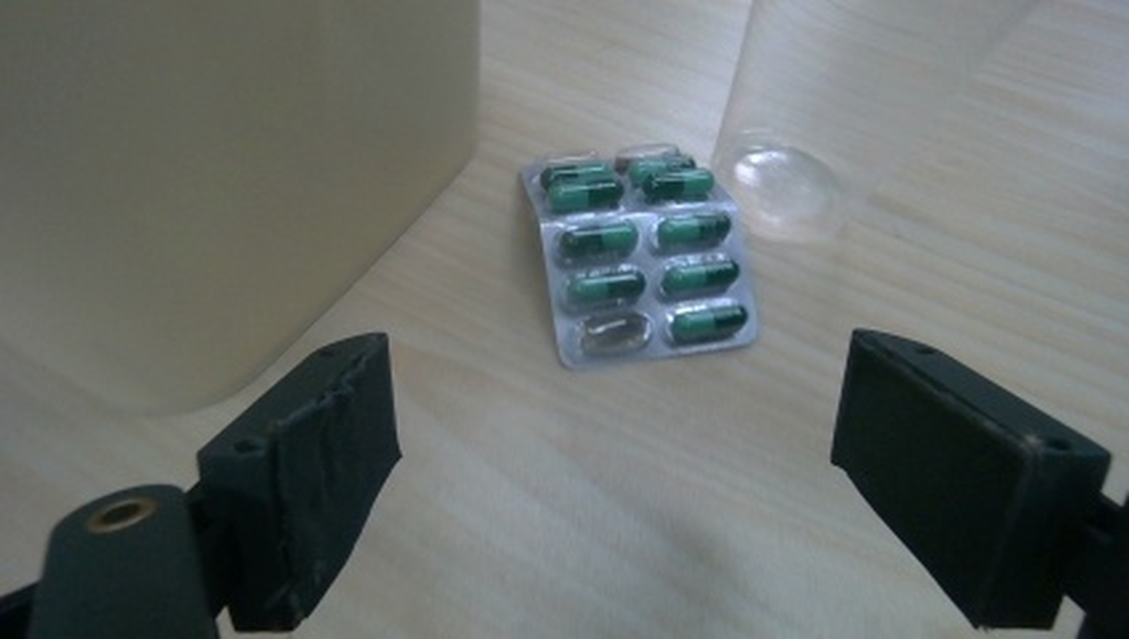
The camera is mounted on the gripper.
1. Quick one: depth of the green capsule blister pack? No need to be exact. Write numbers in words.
Sixteen centimetres
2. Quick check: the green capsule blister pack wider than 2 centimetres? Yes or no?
Yes
